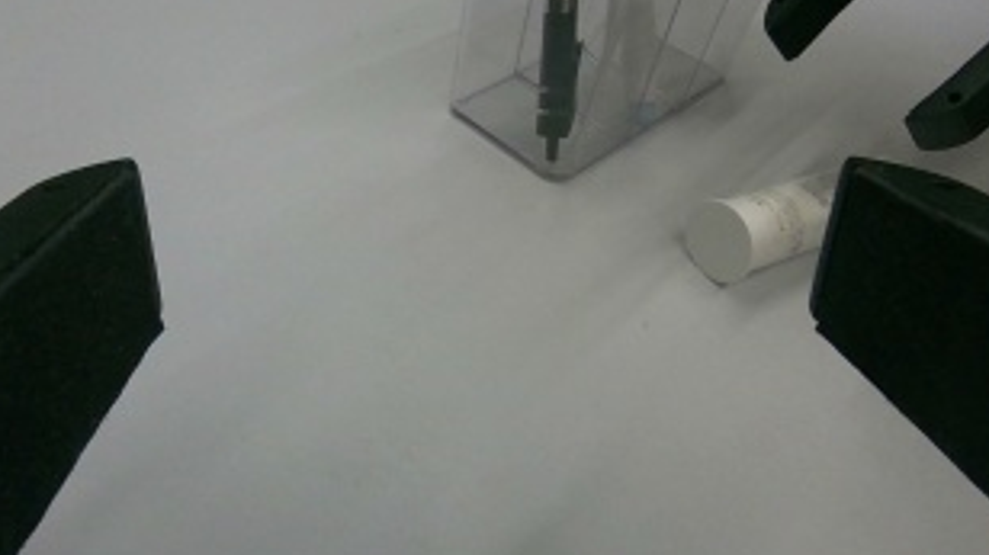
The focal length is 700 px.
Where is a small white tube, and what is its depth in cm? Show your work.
Location: (756, 229)
Edges: (757, 192), (773, 261)
Size in the image = sqrt((773 - 757)^2 + (261 - 192)^2) = 71 px
Physical size: about 2.2 cm
Depth = focal length * physical size / size in the image = 700 * 2.2 / 71 = 21.7 cm
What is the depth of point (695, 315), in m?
0.214
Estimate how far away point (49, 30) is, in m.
0.297
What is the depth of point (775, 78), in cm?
33.0
